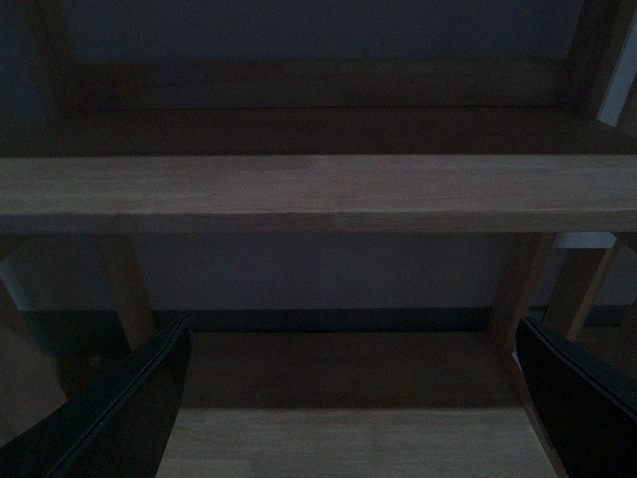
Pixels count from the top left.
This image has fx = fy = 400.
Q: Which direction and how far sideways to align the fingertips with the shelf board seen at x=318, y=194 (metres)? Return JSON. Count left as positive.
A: {"left_m": 0.008}
